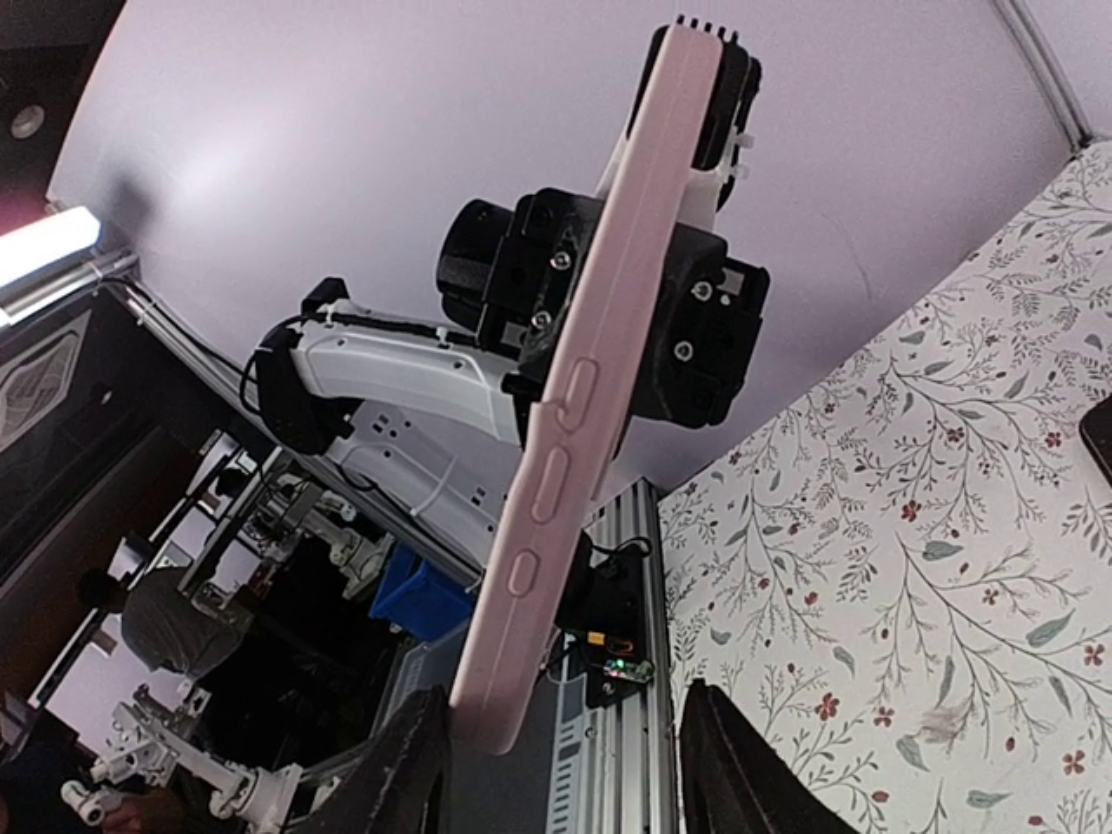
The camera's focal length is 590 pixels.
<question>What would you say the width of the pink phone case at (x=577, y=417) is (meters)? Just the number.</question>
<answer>0.013</answer>
